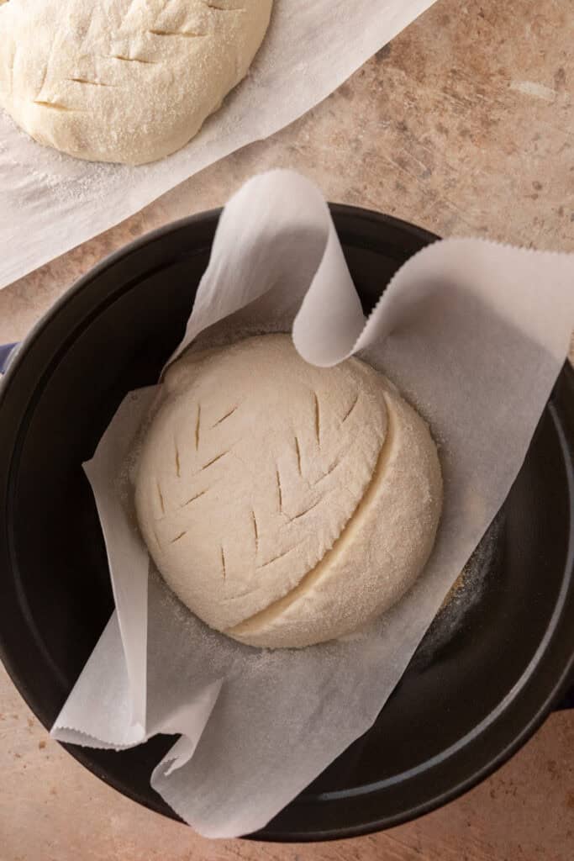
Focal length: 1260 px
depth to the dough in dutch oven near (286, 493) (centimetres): 54.9
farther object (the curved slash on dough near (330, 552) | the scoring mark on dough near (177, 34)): scoring mark on dough
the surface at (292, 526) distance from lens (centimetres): 54.9
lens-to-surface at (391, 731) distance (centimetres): 56.8
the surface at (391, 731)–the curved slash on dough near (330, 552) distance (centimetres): 8.7
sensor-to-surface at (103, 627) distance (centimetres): 56.8
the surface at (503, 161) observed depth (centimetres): 67.3
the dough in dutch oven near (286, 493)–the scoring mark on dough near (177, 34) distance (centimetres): 28.9
